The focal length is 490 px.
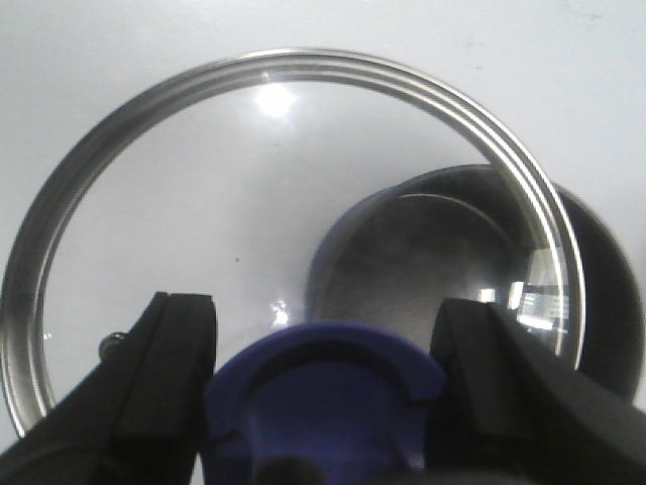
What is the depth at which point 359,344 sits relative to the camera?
101 mm

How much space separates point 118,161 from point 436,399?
25.2 centimetres

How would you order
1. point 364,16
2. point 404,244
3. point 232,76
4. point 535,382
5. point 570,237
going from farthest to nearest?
1. point 364,16
2. point 404,244
3. point 570,237
4. point 232,76
5. point 535,382

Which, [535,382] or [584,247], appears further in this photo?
[584,247]

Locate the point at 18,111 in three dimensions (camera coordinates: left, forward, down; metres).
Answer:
(0.174, 0.285, -0.062)

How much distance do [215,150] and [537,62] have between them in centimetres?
22.0

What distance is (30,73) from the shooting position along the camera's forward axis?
28.5 centimetres

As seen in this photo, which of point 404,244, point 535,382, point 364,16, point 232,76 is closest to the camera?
point 535,382

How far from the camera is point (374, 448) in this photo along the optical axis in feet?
0.337

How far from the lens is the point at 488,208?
289 mm

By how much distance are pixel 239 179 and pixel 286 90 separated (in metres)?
0.062

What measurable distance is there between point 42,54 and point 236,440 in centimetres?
27.4

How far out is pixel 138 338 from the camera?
0.315 feet

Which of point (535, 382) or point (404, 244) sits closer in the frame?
point (535, 382)

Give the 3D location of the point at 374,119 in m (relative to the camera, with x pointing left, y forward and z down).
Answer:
(-0.033, 0.318, -0.064)

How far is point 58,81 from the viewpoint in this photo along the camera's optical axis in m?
0.288

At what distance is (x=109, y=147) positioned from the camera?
0.160 m

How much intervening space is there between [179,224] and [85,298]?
0.069 metres

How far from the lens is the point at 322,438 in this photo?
102mm

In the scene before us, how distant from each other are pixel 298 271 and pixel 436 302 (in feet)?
0.288

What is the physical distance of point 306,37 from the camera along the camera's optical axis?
30.9 cm

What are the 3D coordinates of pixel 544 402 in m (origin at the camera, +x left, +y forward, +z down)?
(-0.036, 0.082, 0.030)

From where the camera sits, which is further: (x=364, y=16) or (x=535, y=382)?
(x=364, y=16)
